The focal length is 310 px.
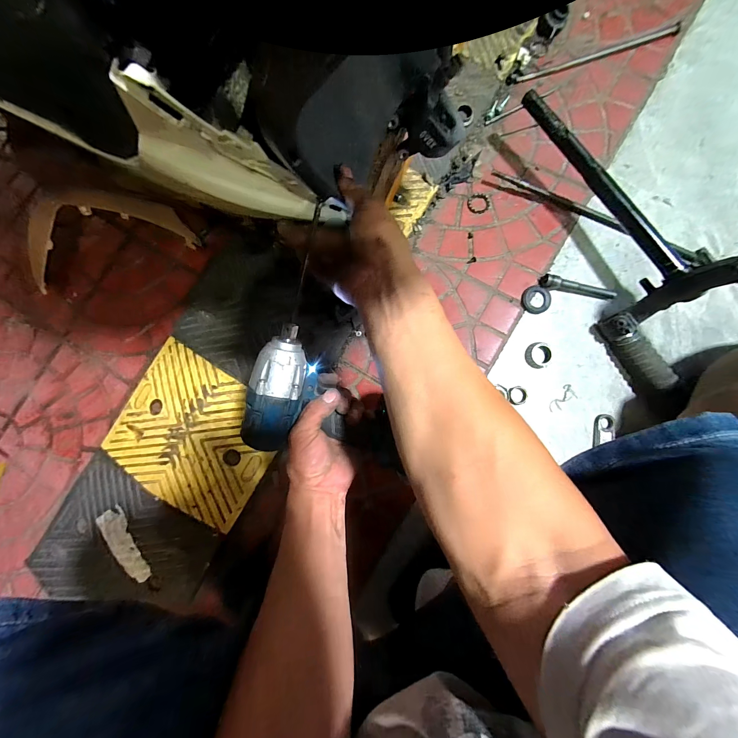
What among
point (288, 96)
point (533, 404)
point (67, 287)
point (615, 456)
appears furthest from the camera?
point (67, 287)

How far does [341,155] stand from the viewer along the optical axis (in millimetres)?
351

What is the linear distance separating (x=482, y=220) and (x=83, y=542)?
3.097 feet

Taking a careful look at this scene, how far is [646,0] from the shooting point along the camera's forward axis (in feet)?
1.992

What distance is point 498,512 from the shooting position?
0.646ft

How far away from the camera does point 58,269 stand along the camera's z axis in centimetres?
61.8

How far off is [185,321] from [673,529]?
0.698 meters

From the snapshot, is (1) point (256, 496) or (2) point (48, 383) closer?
(1) point (256, 496)

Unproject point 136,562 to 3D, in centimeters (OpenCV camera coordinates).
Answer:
(-40.2, 33.5, 53.7)

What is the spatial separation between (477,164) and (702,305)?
0.485m

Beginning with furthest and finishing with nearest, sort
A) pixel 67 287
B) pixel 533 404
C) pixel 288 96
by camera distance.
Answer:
pixel 67 287 → pixel 533 404 → pixel 288 96

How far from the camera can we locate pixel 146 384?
581 mm

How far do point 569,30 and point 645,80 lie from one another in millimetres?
175

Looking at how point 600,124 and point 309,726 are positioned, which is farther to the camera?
point 600,124

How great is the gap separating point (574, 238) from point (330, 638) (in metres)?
0.691

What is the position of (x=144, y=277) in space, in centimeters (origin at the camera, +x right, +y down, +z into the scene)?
(-44.2, -18.1, 61.1)

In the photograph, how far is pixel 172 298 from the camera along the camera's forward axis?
1.987 feet

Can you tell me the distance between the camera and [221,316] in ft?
1.895

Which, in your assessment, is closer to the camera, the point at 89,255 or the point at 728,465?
the point at 728,465

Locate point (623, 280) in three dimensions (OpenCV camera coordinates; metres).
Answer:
(0.469, -0.163, 0.570)

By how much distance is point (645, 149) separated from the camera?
579mm

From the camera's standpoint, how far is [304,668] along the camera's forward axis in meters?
0.243

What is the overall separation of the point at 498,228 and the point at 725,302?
43.4cm
